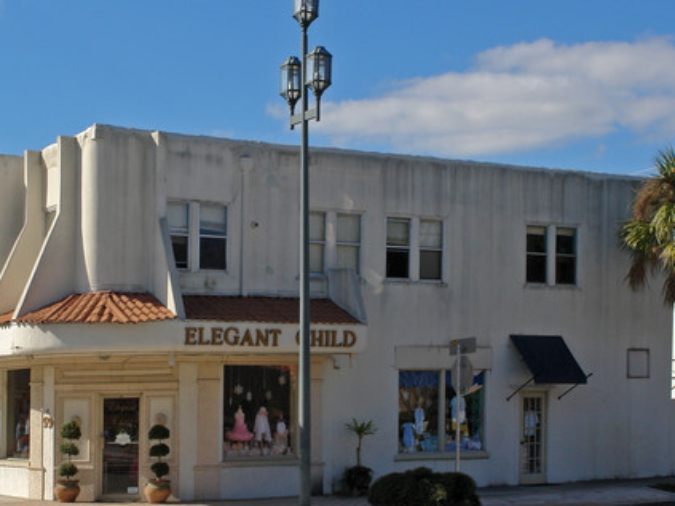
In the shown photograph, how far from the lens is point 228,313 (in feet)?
78.3

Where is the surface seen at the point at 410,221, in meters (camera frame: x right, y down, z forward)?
(1.61, -0.71, 27.40)

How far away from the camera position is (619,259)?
30.0m

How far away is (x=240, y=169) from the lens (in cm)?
2557

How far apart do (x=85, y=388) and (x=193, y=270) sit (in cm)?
326

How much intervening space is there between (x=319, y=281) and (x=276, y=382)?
2435 millimetres

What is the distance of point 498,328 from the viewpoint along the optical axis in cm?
2804

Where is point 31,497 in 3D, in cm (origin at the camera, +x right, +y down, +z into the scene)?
(-647, 517, 2546)

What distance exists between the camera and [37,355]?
2389cm

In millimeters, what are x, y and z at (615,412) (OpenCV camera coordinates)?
(6563, 3793, 29711)

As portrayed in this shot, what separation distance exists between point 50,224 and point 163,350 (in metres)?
5.14

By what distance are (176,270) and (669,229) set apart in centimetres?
1094

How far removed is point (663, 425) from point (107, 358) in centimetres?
1419

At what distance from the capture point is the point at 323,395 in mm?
25685

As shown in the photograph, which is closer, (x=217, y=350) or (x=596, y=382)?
(x=217, y=350)

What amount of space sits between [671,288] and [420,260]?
590 centimetres

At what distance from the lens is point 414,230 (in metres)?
27.3

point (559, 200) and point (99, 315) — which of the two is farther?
point (559, 200)

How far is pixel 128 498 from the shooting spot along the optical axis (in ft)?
80.2

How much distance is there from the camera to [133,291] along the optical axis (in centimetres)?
2449
